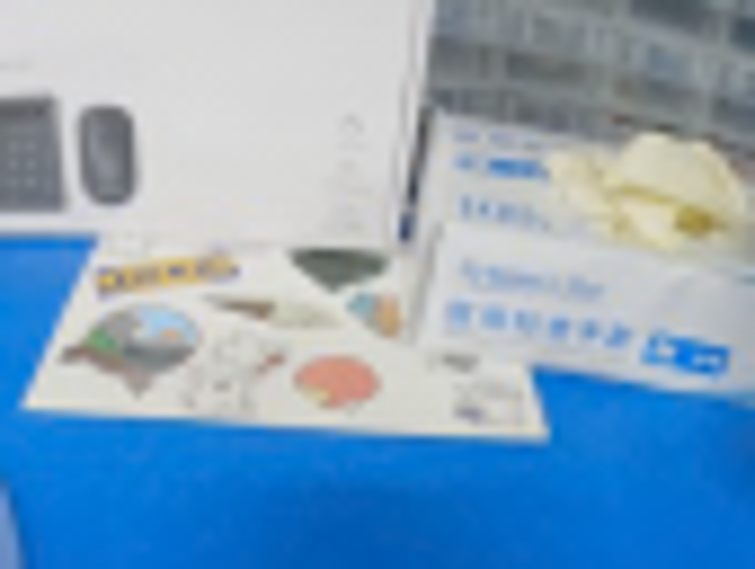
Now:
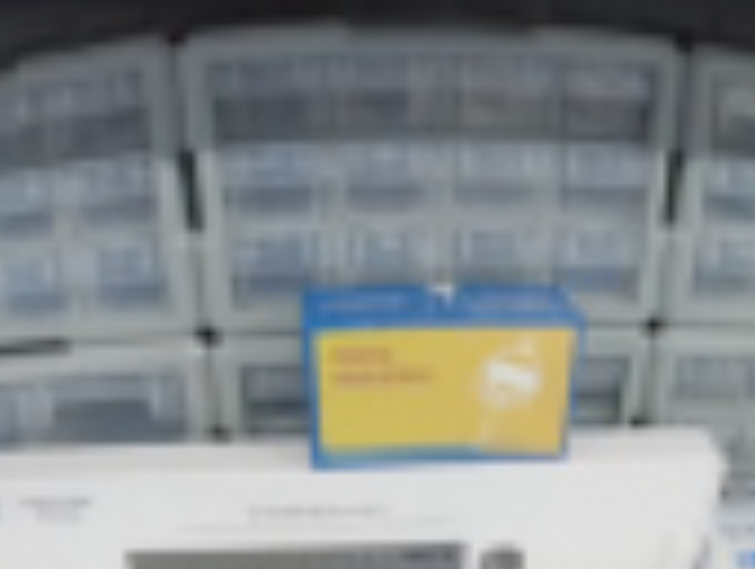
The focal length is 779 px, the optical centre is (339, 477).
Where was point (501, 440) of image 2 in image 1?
out of view
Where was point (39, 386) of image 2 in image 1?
out of view
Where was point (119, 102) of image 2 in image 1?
out of view
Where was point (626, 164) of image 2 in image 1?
out of view
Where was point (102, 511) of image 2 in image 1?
out of view
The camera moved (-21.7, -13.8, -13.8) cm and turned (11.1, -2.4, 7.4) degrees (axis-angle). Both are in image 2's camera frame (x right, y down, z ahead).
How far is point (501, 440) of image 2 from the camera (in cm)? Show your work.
Same point in image 1: out of view, so can't triangulate
Estimated depth: about 44.4 cm
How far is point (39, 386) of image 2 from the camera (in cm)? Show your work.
Same point in image 1: out of view, so can't triangulate
Estimated depth: about 49.8 cm
